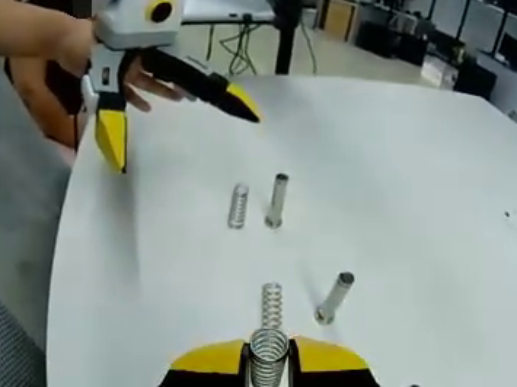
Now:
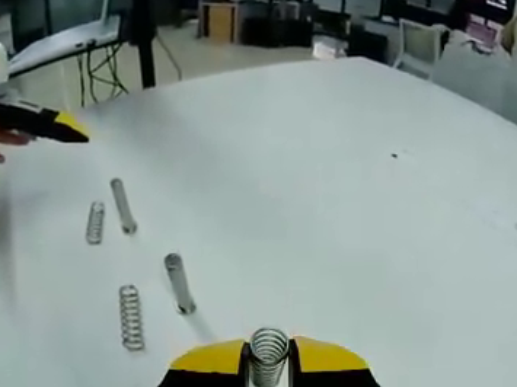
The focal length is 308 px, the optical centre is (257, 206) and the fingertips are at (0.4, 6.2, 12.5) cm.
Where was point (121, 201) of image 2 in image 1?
[279, 196]
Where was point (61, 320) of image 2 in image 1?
[190, 302]
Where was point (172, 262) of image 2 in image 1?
[345, 280]
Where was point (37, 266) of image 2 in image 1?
[162, 237]
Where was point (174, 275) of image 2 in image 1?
[338, 290]
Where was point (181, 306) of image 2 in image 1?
[320, 313]
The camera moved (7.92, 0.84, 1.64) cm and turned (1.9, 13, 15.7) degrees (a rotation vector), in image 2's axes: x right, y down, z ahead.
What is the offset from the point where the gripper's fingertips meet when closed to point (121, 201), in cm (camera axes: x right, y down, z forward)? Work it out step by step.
Same point in image 1: (279, 196)
Lens distortion: too large to triangulate
Depth by eye ≈ 26.4 cm
Right of the camera ≈ -12.5 cm
Down from the camera ≈ -0.5 cm
From the fingertips = (right, down, depth) - fingertips = (-12.5, -0.5, 26.4) - (0.4, 6.2, 12.5) = (-12.9, -6.7, 13.9) cm
Would closing now pinch that exact spot? no
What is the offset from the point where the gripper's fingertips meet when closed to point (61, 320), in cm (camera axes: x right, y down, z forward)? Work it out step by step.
Same point in image 1: (190, 302)
Lens distortion: too large to triangulate
Depth by eye ≈ 20.4 cm
Right of the camera ≈ -16.1 cm
Down from the camera ≈ 9.4 cm
From the fingertips = (right, down, depth) - fingertips = (-16.1, 9.4, 20.4) - (0.4, 6.2, 12.5) = (-16.5, 3.2, 7.9) cm
Would closing now pinch that exact spot? no
